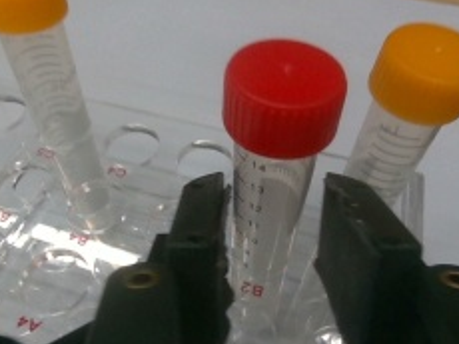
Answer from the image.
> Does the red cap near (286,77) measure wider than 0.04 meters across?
Nope.
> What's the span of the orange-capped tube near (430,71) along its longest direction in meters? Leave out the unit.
0.036
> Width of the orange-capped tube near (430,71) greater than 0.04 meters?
Nope.
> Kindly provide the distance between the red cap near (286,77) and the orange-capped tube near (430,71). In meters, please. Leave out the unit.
0.036
